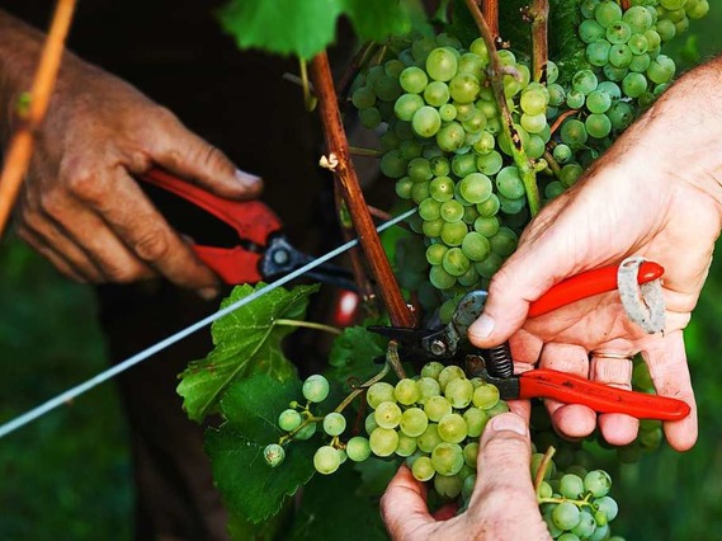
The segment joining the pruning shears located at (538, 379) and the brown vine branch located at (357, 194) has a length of 158 millimeters.
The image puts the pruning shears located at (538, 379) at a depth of 979 millimeters.
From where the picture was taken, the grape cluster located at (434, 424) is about 941 millimeters away.
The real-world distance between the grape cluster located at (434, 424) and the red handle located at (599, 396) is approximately 112 millimeters.
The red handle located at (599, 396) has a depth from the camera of 985 millimeters.
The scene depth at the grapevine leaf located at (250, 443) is 1017 millimeters.
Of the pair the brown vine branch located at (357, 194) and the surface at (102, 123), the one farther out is the surface at (102, 123).
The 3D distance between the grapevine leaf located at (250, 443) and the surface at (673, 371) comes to 274 millimeters.
